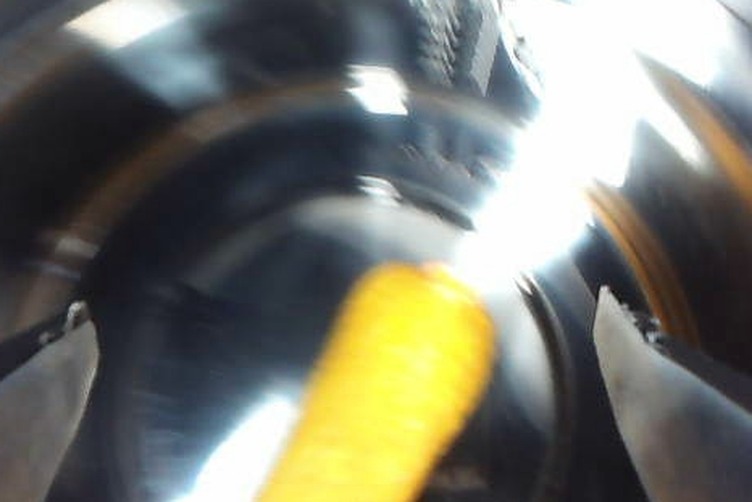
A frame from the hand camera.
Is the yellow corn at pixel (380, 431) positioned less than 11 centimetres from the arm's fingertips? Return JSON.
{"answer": true}

